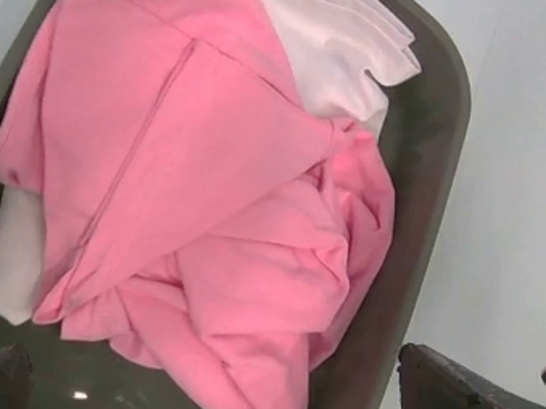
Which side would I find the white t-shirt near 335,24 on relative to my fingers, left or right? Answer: Right.
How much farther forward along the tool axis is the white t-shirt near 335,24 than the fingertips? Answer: ~310 mm.
